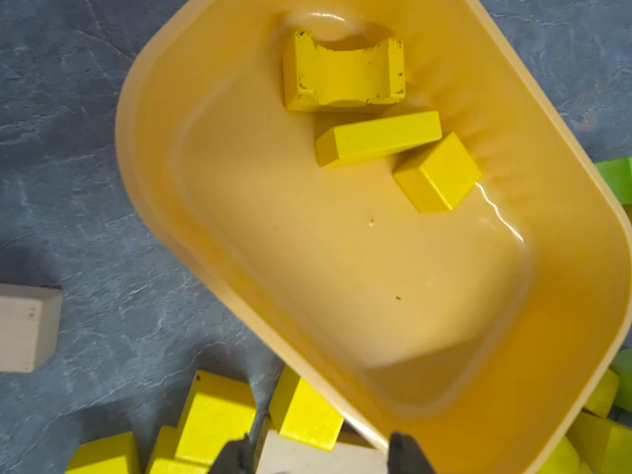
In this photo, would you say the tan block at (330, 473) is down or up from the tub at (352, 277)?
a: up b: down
b

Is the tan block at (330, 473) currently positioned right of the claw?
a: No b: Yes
b

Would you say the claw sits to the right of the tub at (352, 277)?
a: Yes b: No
b

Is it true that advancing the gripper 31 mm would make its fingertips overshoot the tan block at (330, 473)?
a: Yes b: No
b

